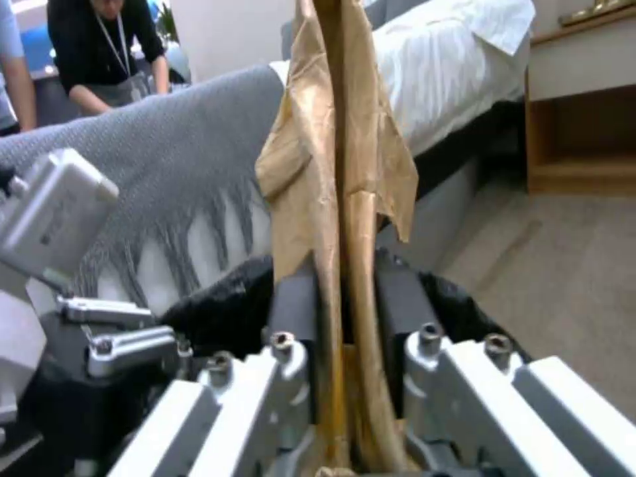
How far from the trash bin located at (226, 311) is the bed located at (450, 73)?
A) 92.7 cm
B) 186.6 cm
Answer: A) 92.7 cm
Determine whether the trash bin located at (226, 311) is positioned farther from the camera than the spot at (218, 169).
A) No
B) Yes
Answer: A) No
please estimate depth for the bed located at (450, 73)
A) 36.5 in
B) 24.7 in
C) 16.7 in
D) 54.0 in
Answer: A) 36.5 in
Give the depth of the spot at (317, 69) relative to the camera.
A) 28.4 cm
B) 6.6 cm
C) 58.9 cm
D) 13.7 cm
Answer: D) 13.7 cm
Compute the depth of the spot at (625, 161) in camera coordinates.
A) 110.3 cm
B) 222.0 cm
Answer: A) 110.3 cm
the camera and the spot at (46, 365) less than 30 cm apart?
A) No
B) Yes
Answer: B) Yes
